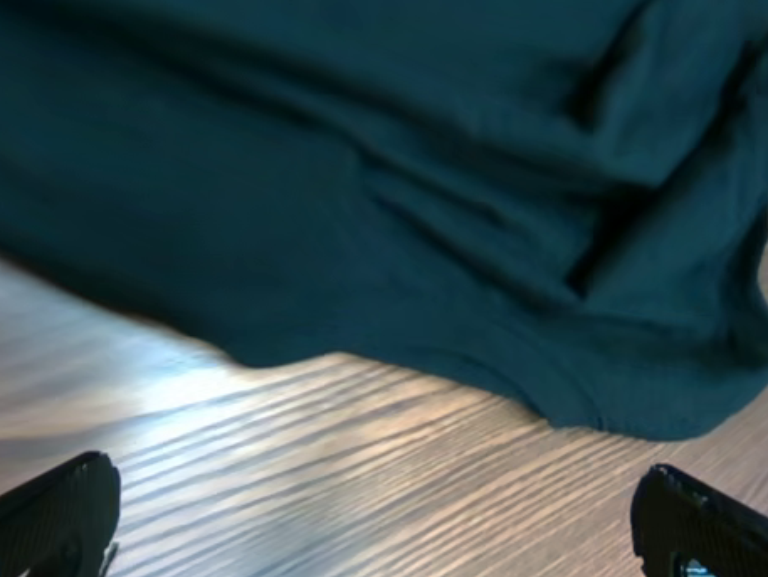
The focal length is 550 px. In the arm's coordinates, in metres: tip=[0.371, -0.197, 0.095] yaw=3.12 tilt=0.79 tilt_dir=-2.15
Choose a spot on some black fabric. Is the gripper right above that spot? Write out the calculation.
Black fabric: at (432, 179)
Where the gripper would land: (237, 442)
Error right in the image ≈ 0.074 m
Error up in the image ≈ 0.104 m
Image right, in the arm's axes = (cos(yaw), sin(yaw)) = (cos(3.12), sin(3.12)) = (-1.000, 0.022)
Image up, in the arm's axes = (-sin(yaw), cos(yaw)) = (-0.022, -1.000)
Move = error right · image right + error up · image up = 0.074 · (-1.000, 0.022) + 0.104 · (-0.022, -1.000) = (-0.076, -0.102) m
Goal = tip + move = (0.371, -0.197) + (-0.076, -0.102) = (0.295, -0.299) m
Distance to move = √((-0.076)² + (-0.102)²) = 0.127 m
Lined up (within 0.02 m)? 0.127 ≥ 0.02, so no
